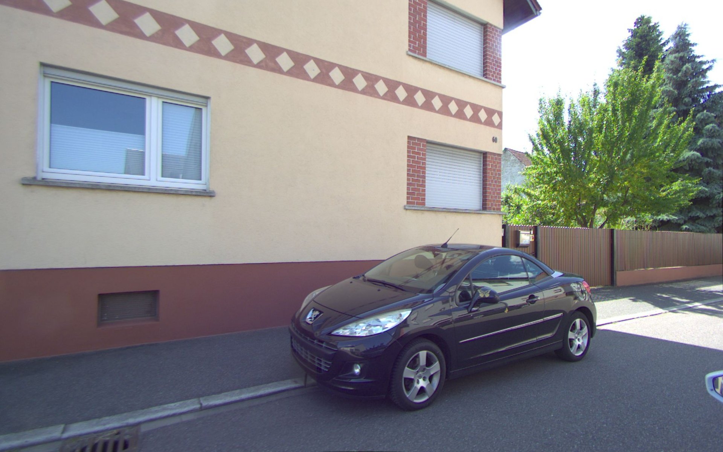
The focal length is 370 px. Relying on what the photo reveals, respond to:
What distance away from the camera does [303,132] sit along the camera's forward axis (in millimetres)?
5890

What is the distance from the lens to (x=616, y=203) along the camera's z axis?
12.0 m

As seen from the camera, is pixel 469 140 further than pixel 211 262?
Yes

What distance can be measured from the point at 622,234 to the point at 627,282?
1.44m

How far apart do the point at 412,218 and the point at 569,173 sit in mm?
7974

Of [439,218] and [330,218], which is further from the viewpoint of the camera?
[439,218]

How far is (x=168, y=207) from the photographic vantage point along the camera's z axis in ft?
16.0

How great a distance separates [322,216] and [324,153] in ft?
3.32

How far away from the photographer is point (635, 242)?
12.0 metres

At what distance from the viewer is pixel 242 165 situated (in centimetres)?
537

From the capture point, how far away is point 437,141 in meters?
7.74

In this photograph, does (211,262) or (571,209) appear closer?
(211,262)

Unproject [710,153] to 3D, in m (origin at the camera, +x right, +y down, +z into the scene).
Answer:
(14.28, -2.99, 15.28)

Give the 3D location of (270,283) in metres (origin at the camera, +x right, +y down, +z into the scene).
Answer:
(-1.42, 0.80, 5.59)

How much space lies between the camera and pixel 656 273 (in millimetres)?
12725

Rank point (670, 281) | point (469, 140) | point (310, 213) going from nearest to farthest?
1. point (310, 213)
2. point (469, 140)
3. point (670, 281)

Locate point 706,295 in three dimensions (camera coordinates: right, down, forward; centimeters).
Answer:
(879, 166, 952)

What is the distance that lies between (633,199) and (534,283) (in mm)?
9962

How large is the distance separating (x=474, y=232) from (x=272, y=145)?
4697mm

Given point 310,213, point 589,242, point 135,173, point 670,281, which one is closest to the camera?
point 135,173

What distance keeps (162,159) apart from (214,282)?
1737mm

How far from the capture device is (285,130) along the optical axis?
226 inches

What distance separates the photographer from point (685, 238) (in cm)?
1401
